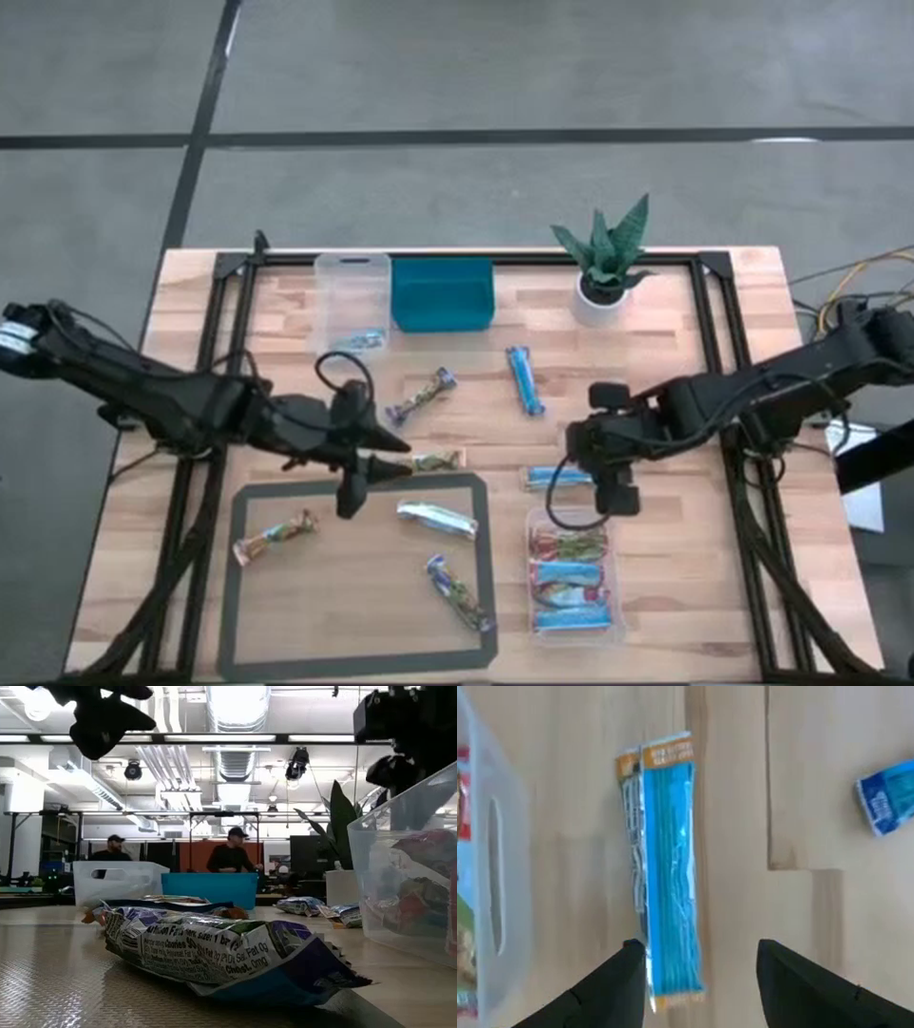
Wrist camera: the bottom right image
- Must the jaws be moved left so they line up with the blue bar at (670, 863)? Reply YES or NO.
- YES
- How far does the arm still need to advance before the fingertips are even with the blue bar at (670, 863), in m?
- Approx. 0.083 m
